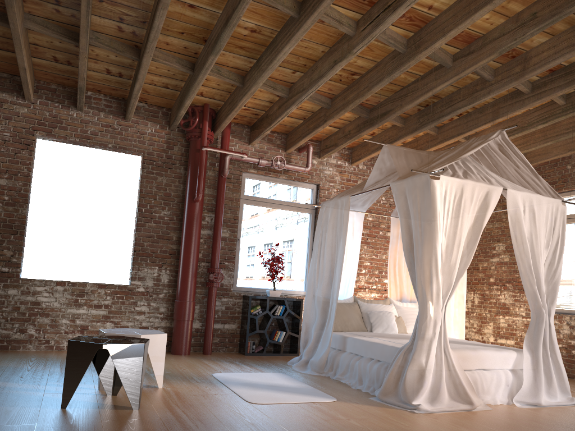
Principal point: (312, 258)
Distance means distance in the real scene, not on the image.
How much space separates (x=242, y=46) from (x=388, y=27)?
5.02 ft

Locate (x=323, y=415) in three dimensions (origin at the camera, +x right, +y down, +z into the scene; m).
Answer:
(0.10, 1.22, 3.86)

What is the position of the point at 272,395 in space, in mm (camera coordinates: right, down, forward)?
(-346, 1223, 4398)

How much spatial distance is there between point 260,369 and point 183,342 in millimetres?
1346

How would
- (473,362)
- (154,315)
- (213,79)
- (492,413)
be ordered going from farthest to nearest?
(154,315) → (213,79) → (473,362) → (492,413)

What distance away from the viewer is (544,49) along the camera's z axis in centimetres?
487

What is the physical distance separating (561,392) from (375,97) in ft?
13.2

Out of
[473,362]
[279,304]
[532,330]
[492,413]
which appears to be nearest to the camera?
[492,413]

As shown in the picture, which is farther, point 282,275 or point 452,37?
point 282,275

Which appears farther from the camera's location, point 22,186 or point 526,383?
point 22,186

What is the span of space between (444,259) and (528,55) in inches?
91.8

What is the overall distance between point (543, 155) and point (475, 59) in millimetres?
3353

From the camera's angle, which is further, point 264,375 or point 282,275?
point 282,275

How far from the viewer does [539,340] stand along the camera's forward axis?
5016mm

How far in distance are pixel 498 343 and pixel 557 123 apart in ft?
11.5

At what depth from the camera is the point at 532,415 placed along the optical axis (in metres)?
4.36

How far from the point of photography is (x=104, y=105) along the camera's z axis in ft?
21.5

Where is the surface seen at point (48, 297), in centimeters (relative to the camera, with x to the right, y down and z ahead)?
(-331, 49, 621)

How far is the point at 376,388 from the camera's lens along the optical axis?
4.79 m

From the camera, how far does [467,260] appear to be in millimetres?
4618

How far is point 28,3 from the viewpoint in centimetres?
463

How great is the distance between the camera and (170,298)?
6.86 meters

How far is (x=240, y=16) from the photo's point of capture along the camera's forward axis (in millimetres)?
4242
